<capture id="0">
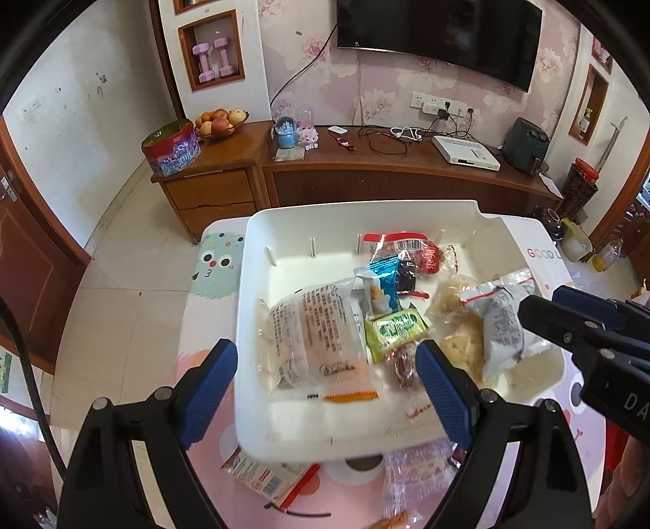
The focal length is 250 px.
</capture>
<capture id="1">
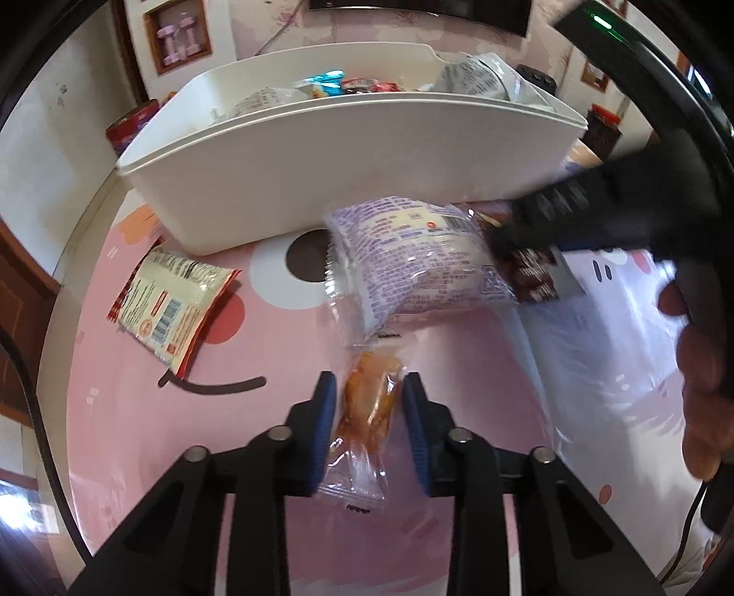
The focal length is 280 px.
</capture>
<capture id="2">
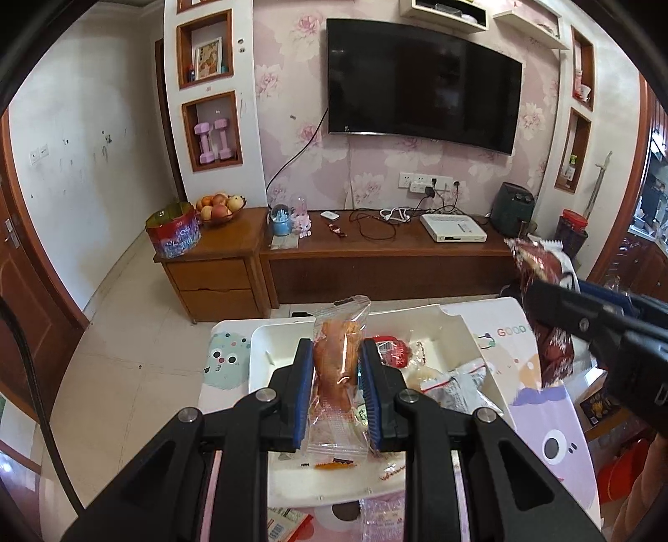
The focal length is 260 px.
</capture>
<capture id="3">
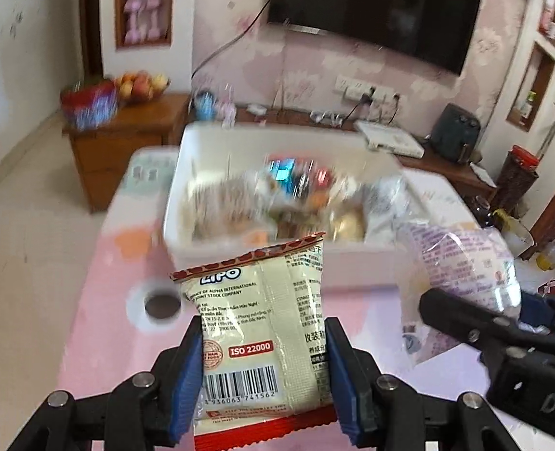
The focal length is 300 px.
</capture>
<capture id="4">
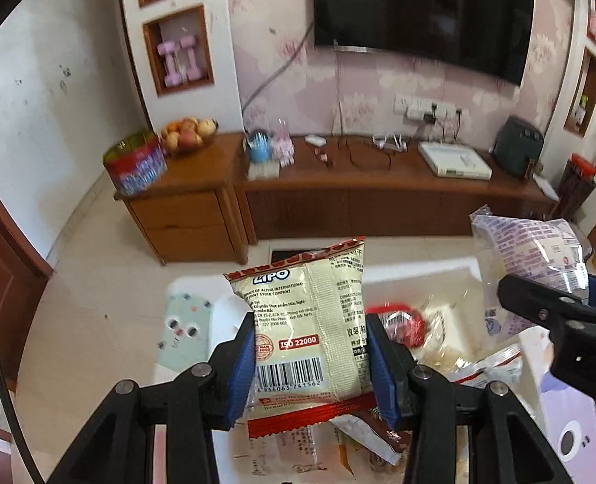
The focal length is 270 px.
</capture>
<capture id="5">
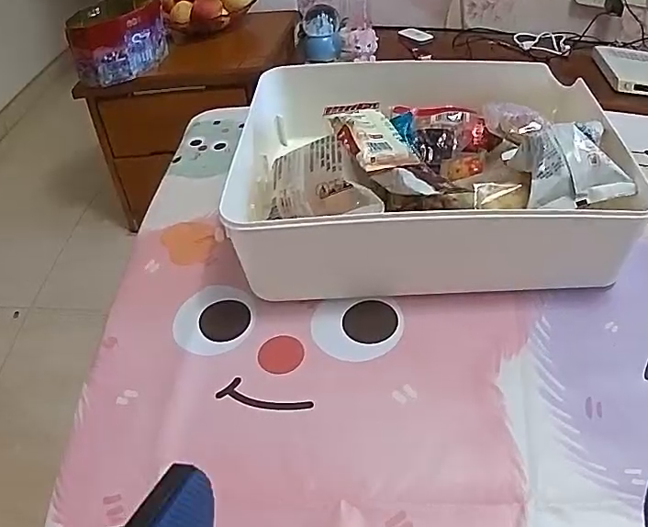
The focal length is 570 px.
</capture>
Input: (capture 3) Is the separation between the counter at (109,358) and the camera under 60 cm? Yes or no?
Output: Yes
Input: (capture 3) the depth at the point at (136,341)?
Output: Maybe 25.6 cm.
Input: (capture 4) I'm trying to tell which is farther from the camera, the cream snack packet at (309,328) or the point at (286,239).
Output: Looks like the point at (286,239).
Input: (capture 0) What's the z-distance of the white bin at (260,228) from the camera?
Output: The depth is 27.1 cm.
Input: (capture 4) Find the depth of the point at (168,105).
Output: Estimated at 100.3 cm.
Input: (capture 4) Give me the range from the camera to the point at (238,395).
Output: About 7.2 cm from the camera.
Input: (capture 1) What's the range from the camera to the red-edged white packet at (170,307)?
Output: Approximately 13.1 cm.
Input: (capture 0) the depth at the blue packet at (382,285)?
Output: Around 25.1 cm.
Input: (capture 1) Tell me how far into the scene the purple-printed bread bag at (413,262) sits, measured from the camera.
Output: Approximately 11.6 cm.
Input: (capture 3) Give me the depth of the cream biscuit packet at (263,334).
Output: Roughly 10.3 cm from the viewpoint.
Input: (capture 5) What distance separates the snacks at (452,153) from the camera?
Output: Roughly 51.5 cm from the viewpoint.
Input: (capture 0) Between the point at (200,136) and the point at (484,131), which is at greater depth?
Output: The point at (484,131).
